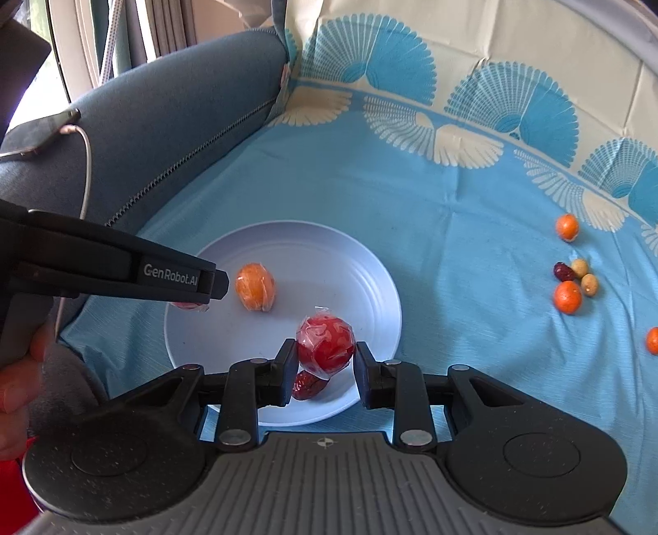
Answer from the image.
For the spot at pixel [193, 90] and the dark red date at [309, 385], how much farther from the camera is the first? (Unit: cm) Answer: 12.9 centimetres
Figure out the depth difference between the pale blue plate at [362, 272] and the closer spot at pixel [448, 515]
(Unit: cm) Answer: 24.7 centimetres
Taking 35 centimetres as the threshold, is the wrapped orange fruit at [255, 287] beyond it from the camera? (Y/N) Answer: N
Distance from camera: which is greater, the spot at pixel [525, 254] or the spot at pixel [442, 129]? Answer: the spot at pixel [442, 129]
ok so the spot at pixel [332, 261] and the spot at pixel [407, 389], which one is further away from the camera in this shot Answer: the spot at pixel [332, 261]
